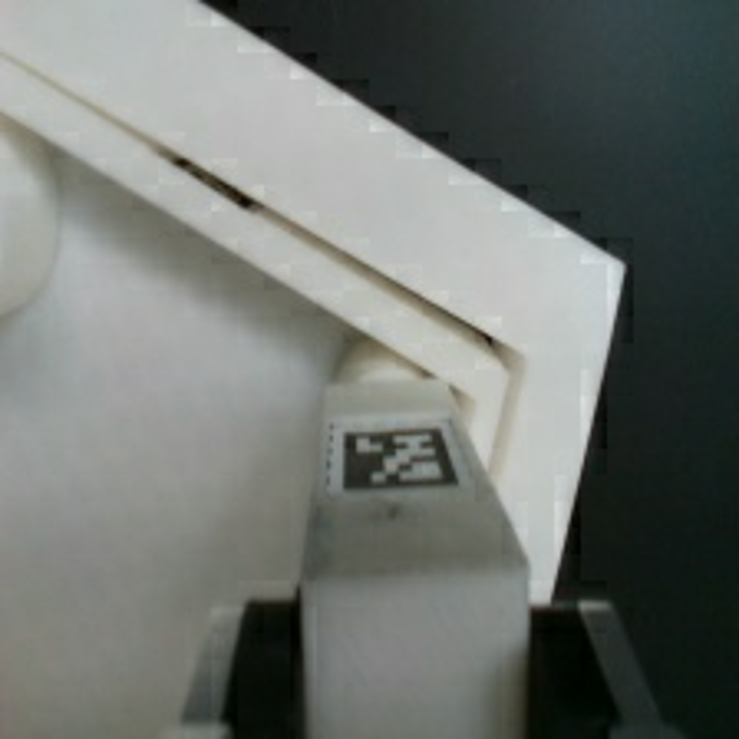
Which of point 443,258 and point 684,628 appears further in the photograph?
point 684,628

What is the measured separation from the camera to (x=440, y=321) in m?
0.13

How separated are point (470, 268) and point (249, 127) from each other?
5.5 cm

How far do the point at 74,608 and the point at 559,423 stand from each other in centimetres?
14.7

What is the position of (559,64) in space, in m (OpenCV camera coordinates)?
(0.053, -0.048, 0.150)

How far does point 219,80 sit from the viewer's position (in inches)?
4.66

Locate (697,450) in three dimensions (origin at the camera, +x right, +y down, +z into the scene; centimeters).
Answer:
(10.3, 1.6, 16.7)

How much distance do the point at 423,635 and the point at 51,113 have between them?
0.363 ft

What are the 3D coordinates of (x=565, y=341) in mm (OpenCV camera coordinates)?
(47, -3, 130)

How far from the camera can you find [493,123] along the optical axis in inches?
5.96

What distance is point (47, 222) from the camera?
0.15 metres

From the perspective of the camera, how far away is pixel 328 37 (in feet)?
0.48

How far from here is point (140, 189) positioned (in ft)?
0.40

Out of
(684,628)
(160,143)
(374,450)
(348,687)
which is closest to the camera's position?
(348,687)

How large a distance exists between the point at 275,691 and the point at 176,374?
9.7cm

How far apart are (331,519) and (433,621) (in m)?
0.02

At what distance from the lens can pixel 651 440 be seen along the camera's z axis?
166 millimetres

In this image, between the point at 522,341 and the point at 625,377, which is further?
the point at 625,377

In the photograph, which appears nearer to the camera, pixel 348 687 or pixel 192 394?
pixel 348 687

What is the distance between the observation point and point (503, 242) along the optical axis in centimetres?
12.6

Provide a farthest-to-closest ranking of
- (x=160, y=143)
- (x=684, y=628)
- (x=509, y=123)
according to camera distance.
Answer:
1. (x=684, y=628)
2. (x=509, y=123)
3. (x=160, y=143)

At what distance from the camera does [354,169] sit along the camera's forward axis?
0.399ft

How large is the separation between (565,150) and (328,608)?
0.12 m
